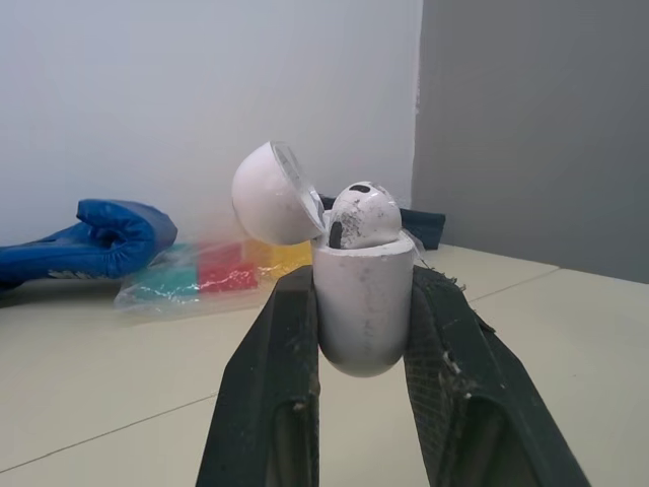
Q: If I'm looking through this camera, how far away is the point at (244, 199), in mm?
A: Close to 75 millimetres.
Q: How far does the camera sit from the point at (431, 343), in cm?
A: 6.7 centimetres from the camera.
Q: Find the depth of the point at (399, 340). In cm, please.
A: I'd say 7.8 centimetres.
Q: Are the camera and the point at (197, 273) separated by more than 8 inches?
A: Yes.
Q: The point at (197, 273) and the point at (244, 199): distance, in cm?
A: ~41.8 centimetres
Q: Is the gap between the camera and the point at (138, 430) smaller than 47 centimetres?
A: Yes.
